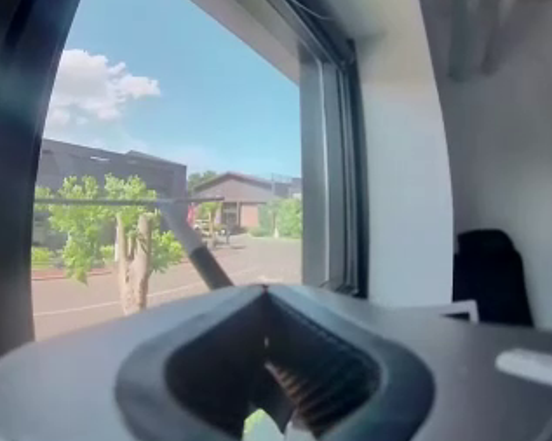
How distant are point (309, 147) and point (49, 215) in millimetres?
709

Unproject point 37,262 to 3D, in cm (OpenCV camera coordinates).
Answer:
(-30.3, 7.2, 27.2)

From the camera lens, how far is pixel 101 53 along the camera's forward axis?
29.0 centimetres

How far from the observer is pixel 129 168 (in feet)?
1.226

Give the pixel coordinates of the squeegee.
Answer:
[204, 262]

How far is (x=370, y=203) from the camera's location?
819 mm

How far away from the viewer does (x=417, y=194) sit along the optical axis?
2.443 feet

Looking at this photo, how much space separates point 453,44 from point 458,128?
585mm

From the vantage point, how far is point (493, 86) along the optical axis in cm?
125.8

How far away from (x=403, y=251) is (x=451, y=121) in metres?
1.208

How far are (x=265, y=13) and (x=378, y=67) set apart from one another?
0.431 meters

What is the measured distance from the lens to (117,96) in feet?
1.091

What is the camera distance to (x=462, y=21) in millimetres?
805

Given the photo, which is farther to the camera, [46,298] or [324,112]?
[324,112]

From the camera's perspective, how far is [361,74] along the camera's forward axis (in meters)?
0.783

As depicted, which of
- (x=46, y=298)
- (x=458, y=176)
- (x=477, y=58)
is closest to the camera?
(x=46, y=298)

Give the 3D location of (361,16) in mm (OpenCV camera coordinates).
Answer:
(283, -614, 642)

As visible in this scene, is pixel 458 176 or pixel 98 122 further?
pixel 458 176
